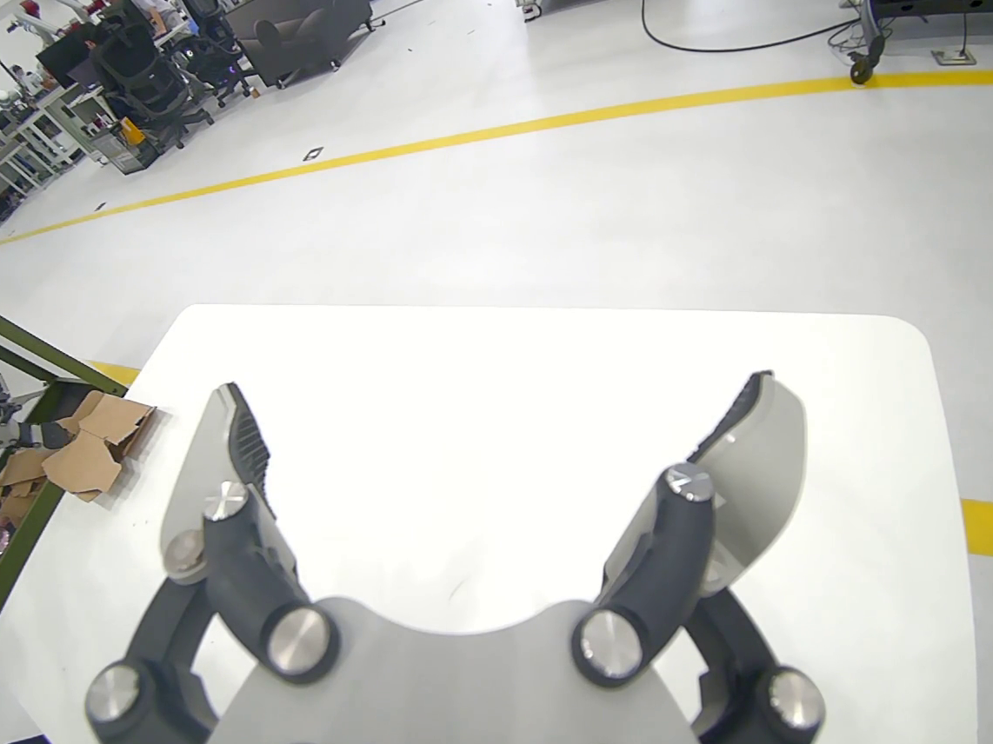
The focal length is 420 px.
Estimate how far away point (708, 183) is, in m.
1.282
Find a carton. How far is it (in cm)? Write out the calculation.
Location: (92, 449)
Endpoints: (66, 491), (116, 397)
Apparent span = sqrt((116 - 66)^2 + (491 - 397)^2) = 106 px
Real span ≈ 14.6 cm
Distance = focal length * real span / apparent span = 420 * 14.6 / 106 = 57.8 cm
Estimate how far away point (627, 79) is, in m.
1.778
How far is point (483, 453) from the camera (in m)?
0.402
